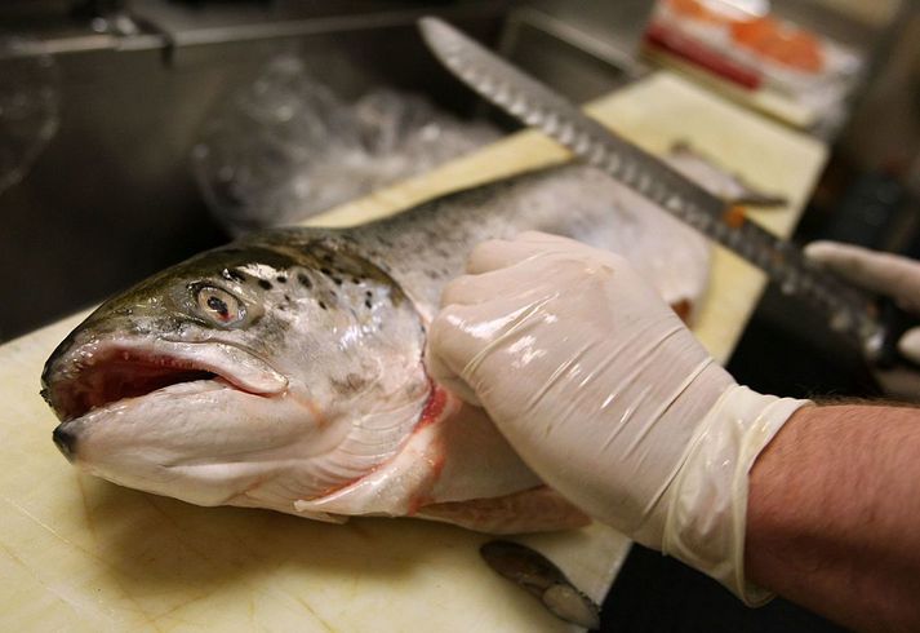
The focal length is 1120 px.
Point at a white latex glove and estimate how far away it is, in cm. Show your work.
Position in the image: (608, 395)
Opposite edges: (469, 264), (768, 594)
Size in the image = √((768 - 469)² + (594 - 264)²) = 445 px
Real size ≈ 17.5 cm
Depth = focal length · real size / size in the image = 1120 · 17.5 / 445 = 44.0 cm
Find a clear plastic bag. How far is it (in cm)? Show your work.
Position in the image: (316, 147)
Opposite edges: (195, 163), (492, 129)
Size in the image = √((492 - 195)² + (163 - 129)²) = 299 px
Real size ≈ 21.3 cm
Depth = focal length · real size / size in the image = 1120 · 21.3 / 299 = 79.8 cm
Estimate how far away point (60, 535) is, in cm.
42.1
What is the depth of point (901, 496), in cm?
37.7
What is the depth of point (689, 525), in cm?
42.4
